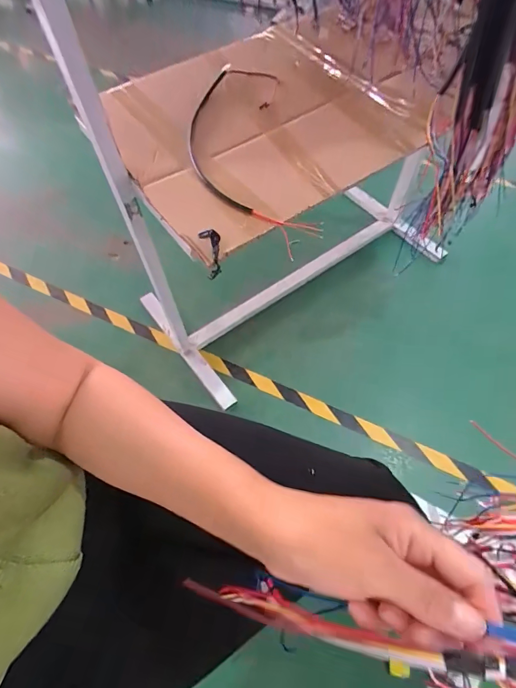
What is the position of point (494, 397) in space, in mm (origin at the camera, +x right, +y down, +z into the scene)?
(564, 127, 876)

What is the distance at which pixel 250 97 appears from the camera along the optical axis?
2.398 ft

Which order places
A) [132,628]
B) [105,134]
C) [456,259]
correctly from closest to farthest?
1. [132,628]
2. [105,134]
3. [456,259]

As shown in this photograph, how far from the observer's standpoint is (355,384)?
1.045 metres

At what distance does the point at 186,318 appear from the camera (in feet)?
3.951

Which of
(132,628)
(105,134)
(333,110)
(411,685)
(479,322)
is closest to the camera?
(132,628)

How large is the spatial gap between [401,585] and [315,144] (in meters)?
0.688

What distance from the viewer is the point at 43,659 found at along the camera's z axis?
0.332m

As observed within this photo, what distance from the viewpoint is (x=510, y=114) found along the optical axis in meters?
0.692

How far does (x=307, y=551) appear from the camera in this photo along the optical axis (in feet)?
0.638

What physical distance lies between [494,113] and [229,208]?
1.863 ft

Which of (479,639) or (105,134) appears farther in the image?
(105,134)

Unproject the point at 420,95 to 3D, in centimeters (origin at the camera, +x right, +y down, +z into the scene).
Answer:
(31.2, -47.6, 70.5)

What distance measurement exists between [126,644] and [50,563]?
0.477 ft

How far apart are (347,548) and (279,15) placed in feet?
3.127

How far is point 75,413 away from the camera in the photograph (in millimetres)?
304

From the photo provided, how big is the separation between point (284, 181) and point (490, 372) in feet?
2.209

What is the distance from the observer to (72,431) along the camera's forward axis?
303 millimetres

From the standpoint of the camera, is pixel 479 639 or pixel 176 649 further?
pixel 176 649

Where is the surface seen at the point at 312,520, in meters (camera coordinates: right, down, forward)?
(0.031, 0.099, 0.208)

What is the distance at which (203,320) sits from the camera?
122.9cm

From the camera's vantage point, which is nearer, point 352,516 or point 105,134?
point 352,516

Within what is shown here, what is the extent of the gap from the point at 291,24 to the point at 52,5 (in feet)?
1.683
